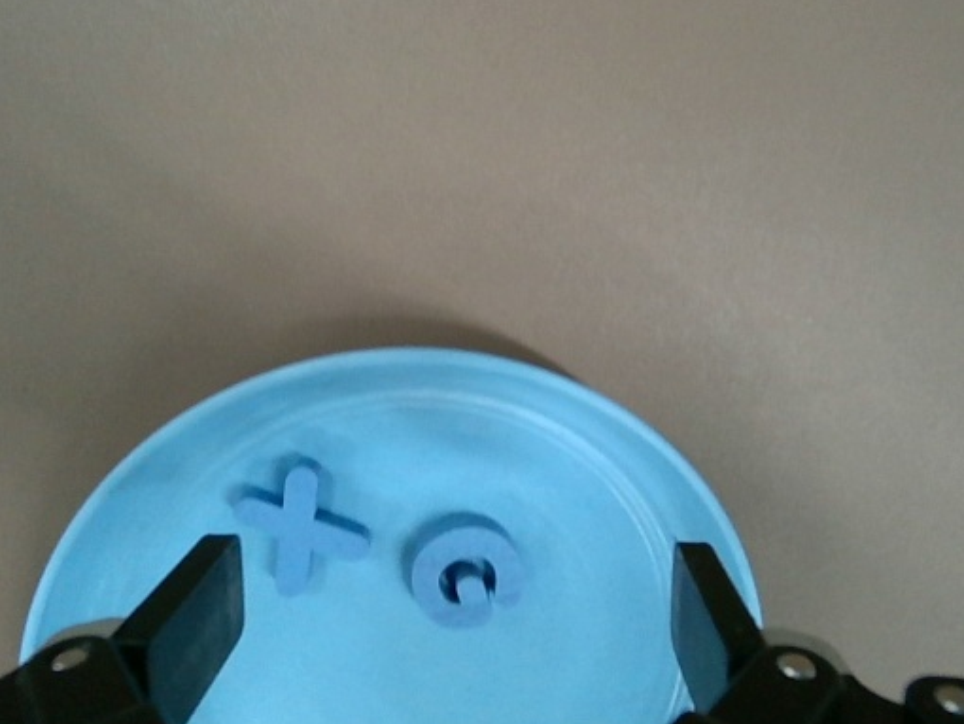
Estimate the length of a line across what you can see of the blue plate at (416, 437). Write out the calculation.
Actual size ≈ 17.3 cm
Opposite edges: (59, 546), (740, 546)
Size in pixels = 740 - 59 = 681 px
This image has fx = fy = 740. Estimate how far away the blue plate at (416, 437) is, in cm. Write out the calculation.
Depth = focal length × actual size / size in pixels = 740 × 17.3 / 681 = 18.8 cm
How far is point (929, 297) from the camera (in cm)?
21.9
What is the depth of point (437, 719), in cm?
22.1
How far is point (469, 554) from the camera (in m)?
0.205
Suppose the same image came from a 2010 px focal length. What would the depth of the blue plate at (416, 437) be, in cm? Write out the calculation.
Depth = focal length × actual size / size in pixels = 2010 × 17.3 / 681 = 51.1 cm
